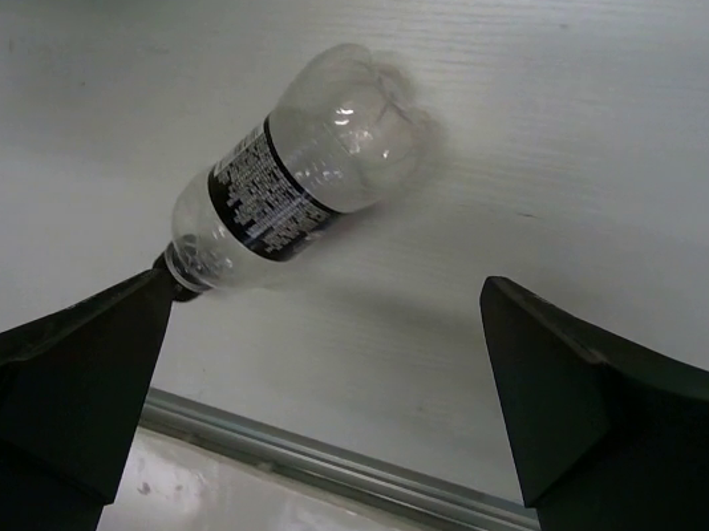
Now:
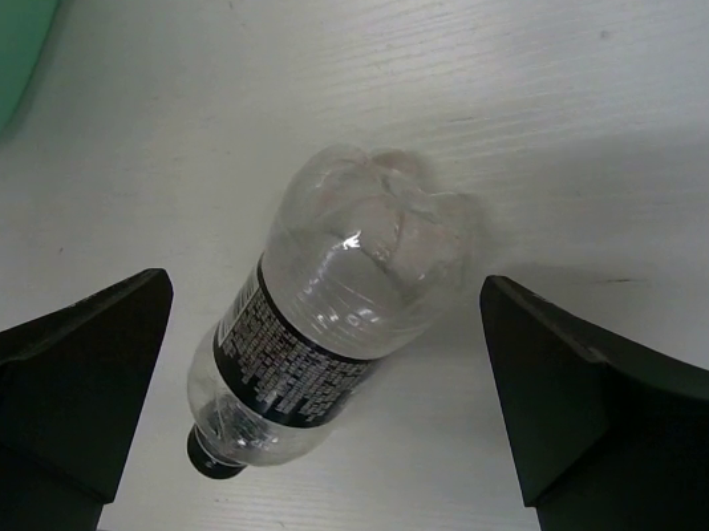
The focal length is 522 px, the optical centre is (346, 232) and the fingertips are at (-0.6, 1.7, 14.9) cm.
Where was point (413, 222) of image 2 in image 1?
[391, 114]
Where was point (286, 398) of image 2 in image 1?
[257, 224]
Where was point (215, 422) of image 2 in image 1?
[191, 242]
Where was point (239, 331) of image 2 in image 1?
[236, 164]
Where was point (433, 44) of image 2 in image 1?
out of view
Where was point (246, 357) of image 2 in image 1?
[236, 184]
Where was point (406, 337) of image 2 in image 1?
[363, 202]
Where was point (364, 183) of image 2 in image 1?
[364, 76]
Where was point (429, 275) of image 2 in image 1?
[391, 156]
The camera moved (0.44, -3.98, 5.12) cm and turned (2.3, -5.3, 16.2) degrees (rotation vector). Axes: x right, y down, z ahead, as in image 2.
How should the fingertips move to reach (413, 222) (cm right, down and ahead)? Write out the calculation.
Match in image 1: (391, 114)
Lens distortion: small
With the camera's turn undone = (391, 114) rotated by (-2.3, 5.3, -16.2) degrees = (407, 120)
Shift in y = 120 - 222 = -102 px
Pixels from centre = 120 - 232 = -112 px
Depth = (focal length · move down - pixels from centre · move ahead) / shift = (522 · (-3.98) - (-112) · 5.12) / (-102) = (-2077.56 - (-573.44)) / (-102) = -1504.12 / (-102) = 14.7 cm
Right of the camera = (x - centre x) · depth / focal length = (413 - 346) · 14.7 / 522 = 1.9 cm
Down from the camera = (y - centre y) · depth / focal length = (222 - 232) · 14.7 / 522 = -0.3 cm
Offset = (right, down, depth) - fingertips = (1.9, -0.3, 14.7) - (-0.6, 1.7, 14.9) = (2.5, -2.0, -0.2) cm
Would closing now pinch that exact spot? maybe
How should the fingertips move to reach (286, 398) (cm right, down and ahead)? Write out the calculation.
Match in image 1: (257, 224)
Lens distortion: small
With the camera's turn undone = (257, 224) rotated by (-2.3, 5.3, -16.2) degrees = (310, 263)
Shift in y = 263 - 398 = -135 px
Pixels from centre = 263 - 232 = 31 px
Depth = (focal length · move down - pixels from centre · move ahead) / shift = (522 · (-3.98) - 31 · 5.12) / (-135) = (-2077.56 - 158.72) / (-135) = -2236.28 / (-135) = 16.6 cm
Right of the camera = (x - centre x) · depth / focal length = (286 - 346) · 16.6 / 522 = -1.9 cm
Down from the camera = (y - centre y) · depth / focal length = (398 - 232) · 16.6 / 522 = 5.3 cm
Offset = (right, down, depth) - fingertips = (-1.9, 5.3, 16.6) - (-0.6, 1.7, 14.9) = (-1.3, 3.6, 1.7) cm
Would closing now pinch that exact spot? no
